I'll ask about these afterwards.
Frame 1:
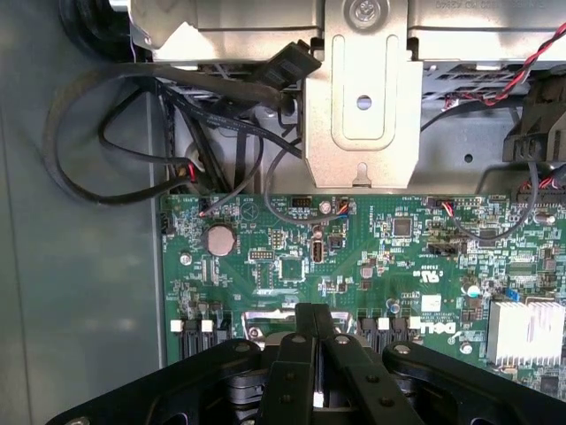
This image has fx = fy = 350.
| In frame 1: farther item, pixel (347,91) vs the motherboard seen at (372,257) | motherboard seen at (372,257) |
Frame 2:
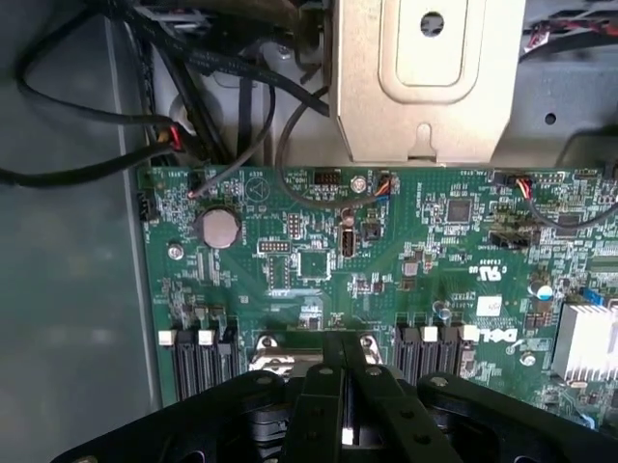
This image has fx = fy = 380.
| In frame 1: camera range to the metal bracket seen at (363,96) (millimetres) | 143 |
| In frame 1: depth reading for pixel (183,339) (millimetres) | 239 |
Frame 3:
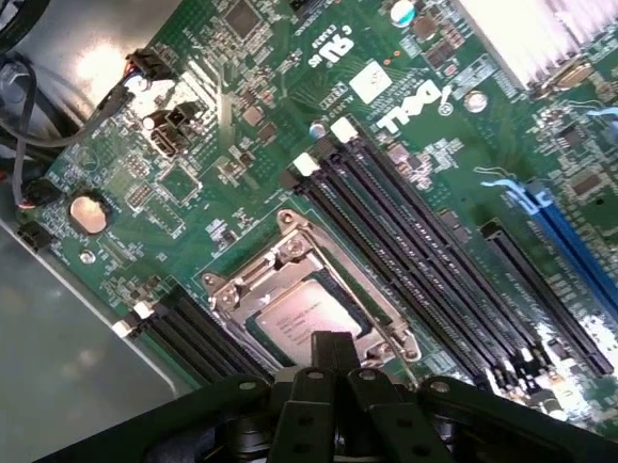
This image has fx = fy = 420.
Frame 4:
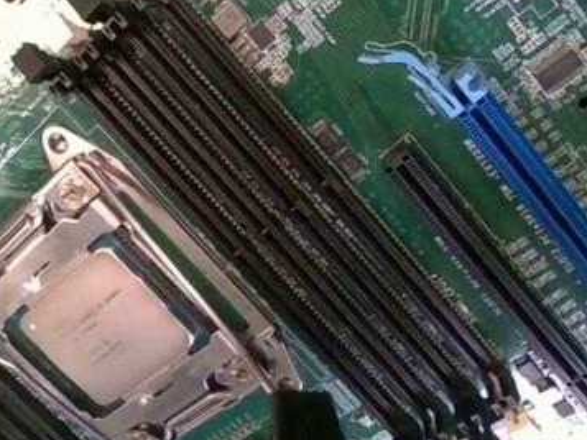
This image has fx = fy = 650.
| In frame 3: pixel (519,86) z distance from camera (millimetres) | 153 |
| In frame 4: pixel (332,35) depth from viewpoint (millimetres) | 153 |
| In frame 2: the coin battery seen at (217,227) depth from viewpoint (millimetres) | 190 |
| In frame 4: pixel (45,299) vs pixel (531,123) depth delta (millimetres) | 25 |
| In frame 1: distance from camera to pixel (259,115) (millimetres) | 237 |
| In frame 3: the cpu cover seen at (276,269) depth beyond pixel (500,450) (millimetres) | 112 |
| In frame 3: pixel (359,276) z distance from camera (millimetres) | 199 |
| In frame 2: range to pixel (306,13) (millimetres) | 105 |
